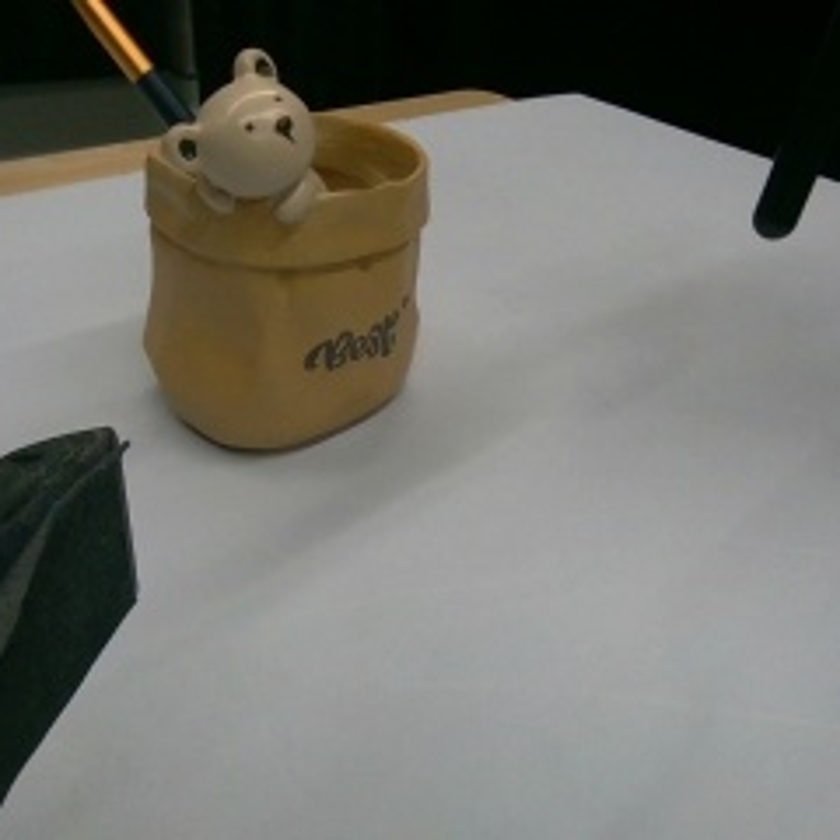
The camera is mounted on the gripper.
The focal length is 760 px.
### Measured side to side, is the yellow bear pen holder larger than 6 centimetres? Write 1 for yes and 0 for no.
1

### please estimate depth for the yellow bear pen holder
Roughly 19.9 centimetres from the viewpoint.

